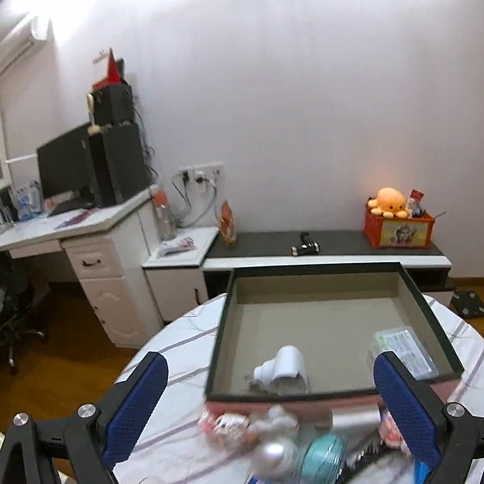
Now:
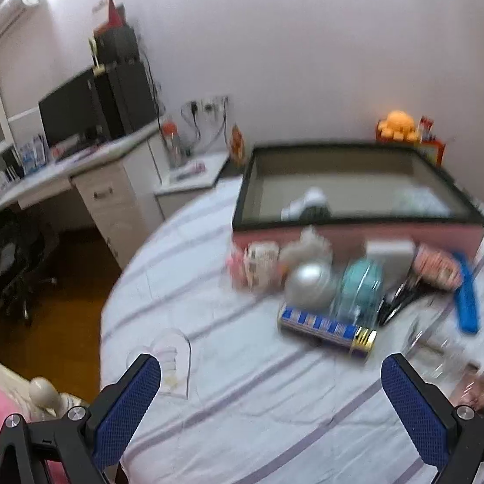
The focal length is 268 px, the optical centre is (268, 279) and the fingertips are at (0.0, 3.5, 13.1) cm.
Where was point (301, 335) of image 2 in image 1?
out of view
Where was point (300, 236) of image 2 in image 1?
[268, 412]
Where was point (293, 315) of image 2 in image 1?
out of view
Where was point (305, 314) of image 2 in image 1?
out of view
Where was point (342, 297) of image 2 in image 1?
[301, 474]
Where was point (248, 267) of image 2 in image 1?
[219, 435]
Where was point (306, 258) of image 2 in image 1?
[273, 434]
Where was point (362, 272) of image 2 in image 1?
[324, 452]
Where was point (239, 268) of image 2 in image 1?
[211, 432]
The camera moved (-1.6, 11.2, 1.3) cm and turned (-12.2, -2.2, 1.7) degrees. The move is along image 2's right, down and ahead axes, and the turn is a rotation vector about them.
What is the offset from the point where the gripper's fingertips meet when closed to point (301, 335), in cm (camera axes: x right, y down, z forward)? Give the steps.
In image 1: out of view, so can't triangulate
Depth ≈ 21.4 cm
Right of the camera = (x − centre x) × depth / focal length = (301 − 268) × 21.4 / 268 = 2.6 cm
Down from the camera = (y − centre y) × depth / focal length = (335 − 279) × 21.4 / 268 = 4.5 cm
From the fingertips = (right, down, depth) − fingertips = (2.6, 4.5, 21.4) − (0.0, 3.5, 13.1) = (2.6, 1.0, 8.3) cm
Between the fingers? no
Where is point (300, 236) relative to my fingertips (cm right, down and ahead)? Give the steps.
In image 1: (268, 412)
Lens distortion: too large to triangulate
Depth ≈ 24.6 cm
Right of the camera = (x − centre x) × depth / focal length = (300 − 268) × 24.6 / 268 = 2.9 cm
Down from the camera = (y − centre y) × depth / focal length = (236 − 279) × 24.6 / 268 = -3.9 cm
From the fingertips = (right, down, depth) − fingertips = (2.9, -3.9, 24.6) − (0.0, 3.5, 13.1) = (2.9, -7.4, 11.5) cm
Between the fingers? no
